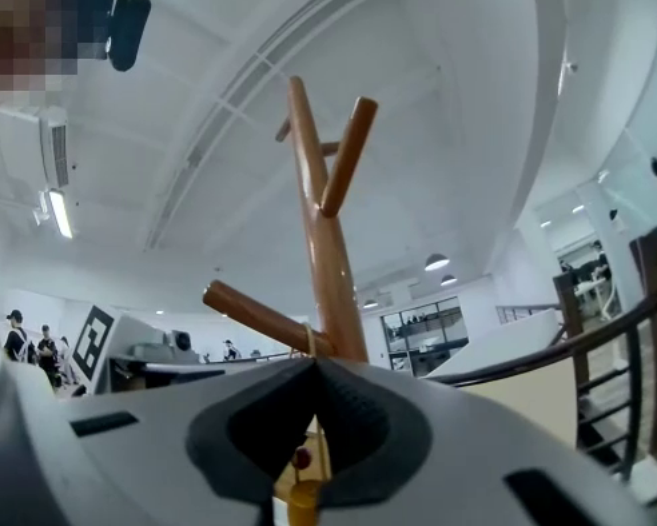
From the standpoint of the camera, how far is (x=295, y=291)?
588.0 centimetres

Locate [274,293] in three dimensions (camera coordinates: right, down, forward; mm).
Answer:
(-1481, 836, 5396)

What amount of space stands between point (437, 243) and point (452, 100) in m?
4.035

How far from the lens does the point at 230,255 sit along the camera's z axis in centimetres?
468.2

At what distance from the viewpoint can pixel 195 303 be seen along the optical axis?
3991 mm

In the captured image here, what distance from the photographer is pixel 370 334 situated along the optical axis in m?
6.645

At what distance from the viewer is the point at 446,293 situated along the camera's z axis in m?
6.228

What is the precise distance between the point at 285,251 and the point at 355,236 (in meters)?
1.728

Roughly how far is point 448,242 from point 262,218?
4.880 metres

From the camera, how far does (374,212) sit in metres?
3.990

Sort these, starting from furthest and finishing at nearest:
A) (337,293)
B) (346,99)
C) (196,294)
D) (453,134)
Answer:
(196,294) > (453,134) > (346,99) > (337,293)

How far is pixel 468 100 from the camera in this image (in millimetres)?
1462

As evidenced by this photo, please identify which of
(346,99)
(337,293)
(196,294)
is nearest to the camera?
(337,293)

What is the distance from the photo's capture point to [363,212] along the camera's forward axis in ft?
13.010

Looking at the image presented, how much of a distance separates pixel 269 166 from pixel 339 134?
1098 mm

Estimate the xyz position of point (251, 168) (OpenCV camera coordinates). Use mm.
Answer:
(-1108, -1364, 2626)

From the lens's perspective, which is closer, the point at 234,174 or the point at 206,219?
the point at 234,174

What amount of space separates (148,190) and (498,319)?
878.5 cm

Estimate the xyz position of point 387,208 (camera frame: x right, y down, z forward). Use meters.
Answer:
(1.213, -1.091, 3.937)

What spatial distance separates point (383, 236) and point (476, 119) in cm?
335.8

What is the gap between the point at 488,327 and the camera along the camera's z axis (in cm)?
524.7

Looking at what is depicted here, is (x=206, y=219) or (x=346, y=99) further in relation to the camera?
(x=206, y=219)

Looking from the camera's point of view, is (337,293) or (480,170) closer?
(337,293)
